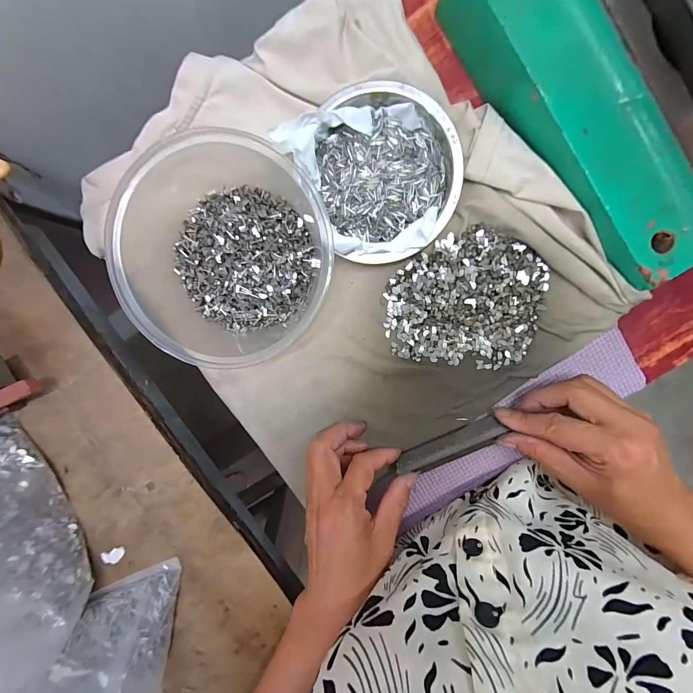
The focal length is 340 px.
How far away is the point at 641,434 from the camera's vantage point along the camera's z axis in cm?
21.8

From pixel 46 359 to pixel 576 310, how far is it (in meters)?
0.426

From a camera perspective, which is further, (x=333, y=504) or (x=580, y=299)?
(x=580, y=299)

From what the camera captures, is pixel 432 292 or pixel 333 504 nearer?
pixel 333 504

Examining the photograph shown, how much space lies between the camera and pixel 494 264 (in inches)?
10.12

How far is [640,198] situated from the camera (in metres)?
0.218

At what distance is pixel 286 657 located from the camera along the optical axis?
0.244 metres

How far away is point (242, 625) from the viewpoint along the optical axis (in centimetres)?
28.9

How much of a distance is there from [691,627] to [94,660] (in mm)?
410

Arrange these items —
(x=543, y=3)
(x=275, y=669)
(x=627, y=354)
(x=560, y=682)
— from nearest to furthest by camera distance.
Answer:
(x=560, y=682), (x=543, y=3), (x=275, y=669), (x=627, y=354)

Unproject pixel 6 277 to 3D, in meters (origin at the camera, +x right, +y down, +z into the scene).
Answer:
(-0.260, -0.053, 0.257)

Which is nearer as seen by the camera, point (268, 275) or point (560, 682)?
point (560, 682)

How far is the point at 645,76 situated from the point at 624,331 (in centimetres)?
17.8

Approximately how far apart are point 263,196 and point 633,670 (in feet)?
1.067

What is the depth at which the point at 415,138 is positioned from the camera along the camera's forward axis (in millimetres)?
257

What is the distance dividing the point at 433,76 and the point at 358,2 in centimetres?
7.4

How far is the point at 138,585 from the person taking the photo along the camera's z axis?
0.284m

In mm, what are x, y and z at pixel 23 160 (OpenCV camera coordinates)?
(-290, -167, 301)

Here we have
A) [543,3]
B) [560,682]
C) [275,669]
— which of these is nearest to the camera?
[560,682]

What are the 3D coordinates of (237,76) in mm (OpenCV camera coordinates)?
(-84, -207, 257)

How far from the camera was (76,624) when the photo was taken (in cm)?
27.1

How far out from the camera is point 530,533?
0.691 feet

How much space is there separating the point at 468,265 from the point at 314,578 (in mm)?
259
